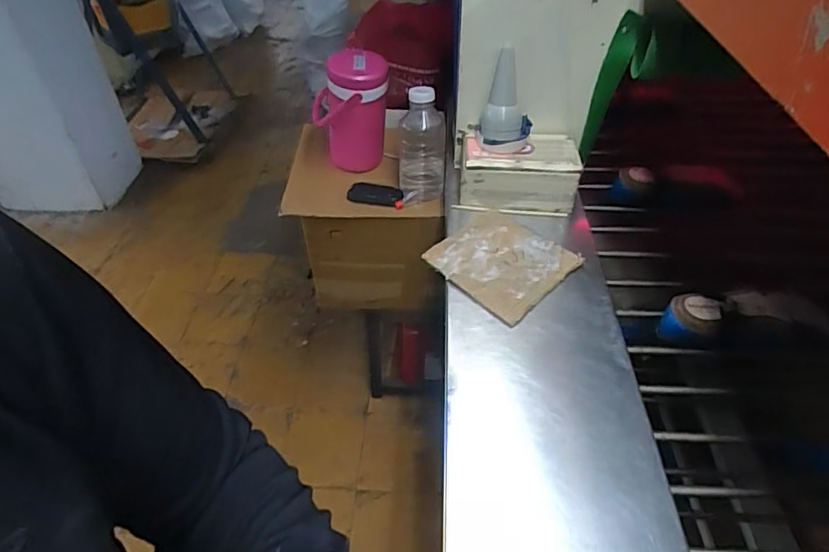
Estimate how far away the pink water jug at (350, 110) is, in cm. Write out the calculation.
Edges: (354, 48), (345, 171)
True size ≈ 25.3 cm
Size in the image = √((354 - 345)² + (171 - 48)²) = 123 px
Focal length ≈ 520 px
Distance = focal length × true size / size in the image = 520 × 25.3 / 123 = 107.0 cm
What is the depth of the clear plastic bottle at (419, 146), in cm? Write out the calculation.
Edges: (423, 86), (420, 202)
True size ≈ 22.5 cm
Size in the image = √((423 - 420)² + (202 - 86)²) = 116 px
Distance = focal length × true size / size in the image = 520 × 22.5 / 116 = 100.9 cm
